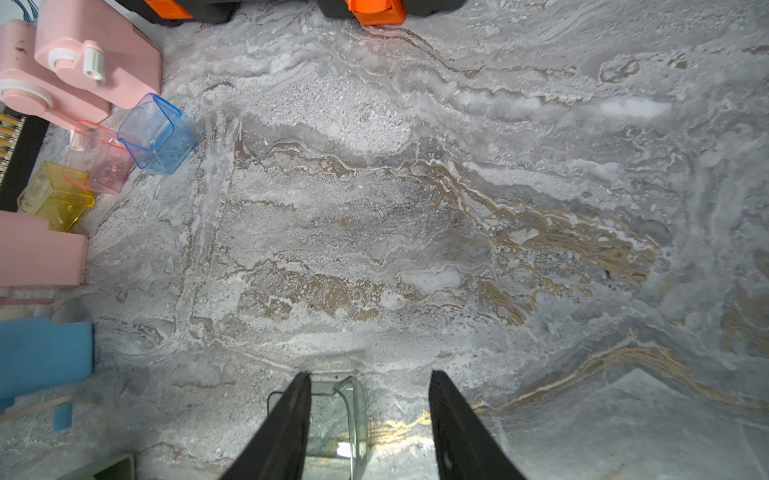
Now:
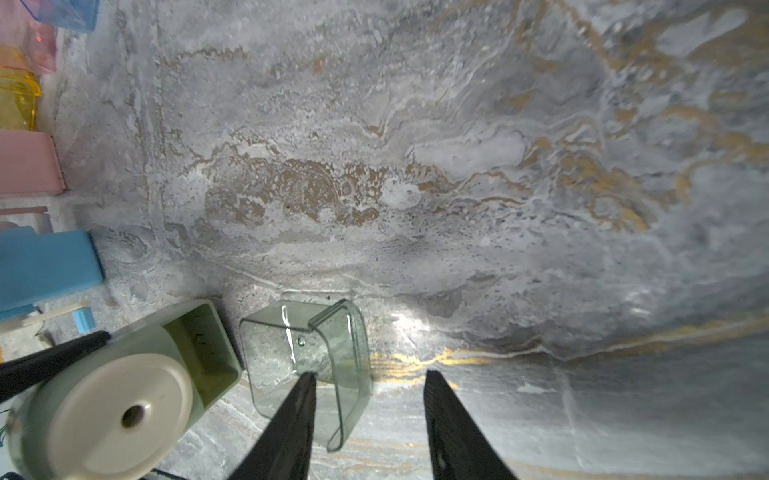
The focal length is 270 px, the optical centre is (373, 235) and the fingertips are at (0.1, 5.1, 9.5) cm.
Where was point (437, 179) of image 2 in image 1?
[415, 292]
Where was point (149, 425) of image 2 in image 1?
out of view
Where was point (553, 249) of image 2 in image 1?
[481, 335]
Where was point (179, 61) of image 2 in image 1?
[242, 204]
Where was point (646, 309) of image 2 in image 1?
[531, 370]
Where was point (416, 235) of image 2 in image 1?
[402, 327]
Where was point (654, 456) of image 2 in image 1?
[556, 475]
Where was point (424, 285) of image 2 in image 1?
[408, 362]
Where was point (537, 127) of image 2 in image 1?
[465, 268]
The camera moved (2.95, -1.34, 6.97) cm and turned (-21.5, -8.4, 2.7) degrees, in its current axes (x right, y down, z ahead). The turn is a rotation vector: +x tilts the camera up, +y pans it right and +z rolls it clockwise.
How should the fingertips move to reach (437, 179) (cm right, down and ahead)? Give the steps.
Same point in image 1: (415, 292)
Lens distortion: small
Without the rotation = (415, 292) rotated by (21.5, 8.4, -2.7) degrees = (457, 186)
Shift in x = 457 - 437 = 20 px
Pixels from centre = 457 - 373 = 84 px
Depth = (focal length * move right - pixels from centre * move ahead) / shift = (270 * 2.95 - 84 * 6.97) / 20 = (796.5 - 585.48) / 20 = 211.02 / 20 = 10.6 cm
Right of the camera = (x - centre x) * depth / focal length = (437 - 373) * 10.6 / 270 = 2.5 cm
Down from the camera = (y - centre y) * depth / focal length = (179 - 235) * 10.6 / 270 = -2.2 cm
From the fingertips = (right, down, depth) - fingertips = (2.5, -2.2, 10.6) - (0.1, 5.1, 9.5) = (2.4, -7.3, 1.1) cm
Between the fingers? no
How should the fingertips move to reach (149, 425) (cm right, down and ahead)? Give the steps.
Same point in image 1: out of view, so can't triangulate
Estimated depth ~ 13.7 cm
Right of the camera ~ -11.4 cm
Down from the camera ~ 9.1 cm
From the fingertips = (right, down, depth) - fingertips = (-11.4, 9.1, 13.7) - (0.1, 5.1, 9.5) = (-11.5, 4.0, 4.2) cm
Between the fingers? no
